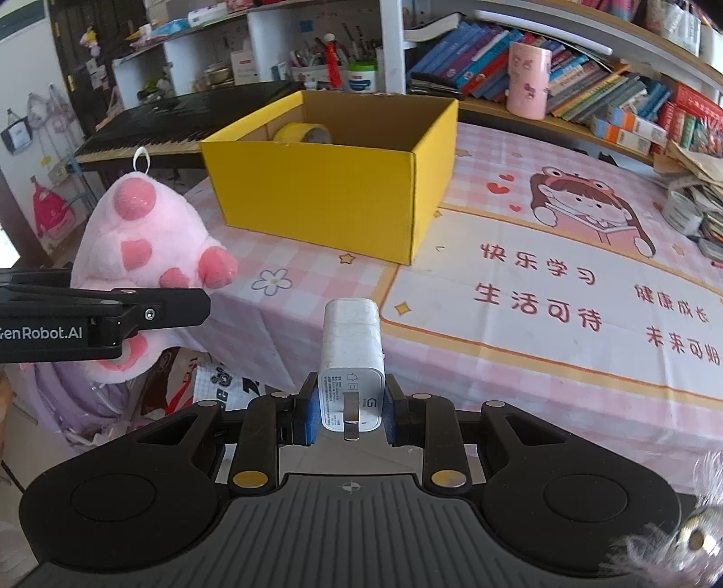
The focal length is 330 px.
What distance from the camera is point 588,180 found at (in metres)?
0.439

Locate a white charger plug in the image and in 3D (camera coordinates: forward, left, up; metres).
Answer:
(351, 353), at (0.121, -0.001, -0.019)

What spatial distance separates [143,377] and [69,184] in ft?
5.622

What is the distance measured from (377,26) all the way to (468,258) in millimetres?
831

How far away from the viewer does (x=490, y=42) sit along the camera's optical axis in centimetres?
51.2

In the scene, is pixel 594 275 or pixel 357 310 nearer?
pixel 357 310

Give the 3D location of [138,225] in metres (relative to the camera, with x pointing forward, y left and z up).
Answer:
(0.127, 0.094, 0.034)

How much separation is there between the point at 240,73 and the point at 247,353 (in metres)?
0.890

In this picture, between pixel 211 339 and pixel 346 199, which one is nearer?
pixel 346 199

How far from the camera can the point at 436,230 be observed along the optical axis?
1.161 feet

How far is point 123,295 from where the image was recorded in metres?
0.108

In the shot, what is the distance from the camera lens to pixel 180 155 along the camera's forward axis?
605 mm

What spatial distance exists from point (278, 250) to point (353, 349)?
249 mm

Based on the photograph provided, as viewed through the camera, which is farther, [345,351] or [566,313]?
[566,313]

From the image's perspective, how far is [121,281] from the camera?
125 millimetres

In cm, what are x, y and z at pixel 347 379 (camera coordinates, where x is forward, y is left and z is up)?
(11.6, 0.0, -2.7)

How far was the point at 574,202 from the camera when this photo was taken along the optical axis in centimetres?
39.0

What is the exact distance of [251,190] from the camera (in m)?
0.329
